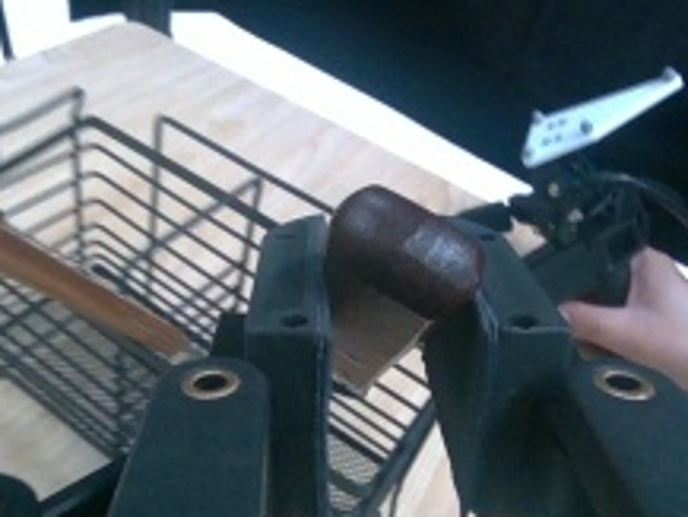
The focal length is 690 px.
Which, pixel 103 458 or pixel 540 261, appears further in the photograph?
pixel 540 261

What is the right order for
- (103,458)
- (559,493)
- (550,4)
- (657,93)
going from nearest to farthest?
(559,493), (103,458), (657,93), (550,4)

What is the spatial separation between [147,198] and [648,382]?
435 mm

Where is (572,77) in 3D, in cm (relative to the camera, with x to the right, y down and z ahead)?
(42.5, -33.8, 130.0)

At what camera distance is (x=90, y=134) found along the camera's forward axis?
1.676ft

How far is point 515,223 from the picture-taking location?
497mm

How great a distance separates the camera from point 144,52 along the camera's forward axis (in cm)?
61.2

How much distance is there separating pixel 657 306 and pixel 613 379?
38.2 cm

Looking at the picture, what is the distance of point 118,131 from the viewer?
0.994 ft

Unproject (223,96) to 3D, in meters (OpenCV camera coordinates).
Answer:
(-0.104, -0.139, 0.588)

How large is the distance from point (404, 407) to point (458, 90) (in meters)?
1.152

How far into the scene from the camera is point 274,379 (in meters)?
0.078

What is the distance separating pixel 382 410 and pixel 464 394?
30.2 cm

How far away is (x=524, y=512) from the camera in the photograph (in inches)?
3.38

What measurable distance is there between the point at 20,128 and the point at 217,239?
0.181m

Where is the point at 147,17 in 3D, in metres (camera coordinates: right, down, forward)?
(-0.443, -0.543, 1.528)

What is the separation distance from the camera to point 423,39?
1.425 meters

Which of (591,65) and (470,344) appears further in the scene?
(591,65)

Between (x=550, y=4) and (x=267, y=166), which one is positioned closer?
(x=267, y=166)

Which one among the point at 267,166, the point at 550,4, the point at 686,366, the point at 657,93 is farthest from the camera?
the point at 550,4

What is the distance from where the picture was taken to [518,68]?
1.348m

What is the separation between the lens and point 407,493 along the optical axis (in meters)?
0.352

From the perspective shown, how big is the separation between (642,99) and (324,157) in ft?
0.812
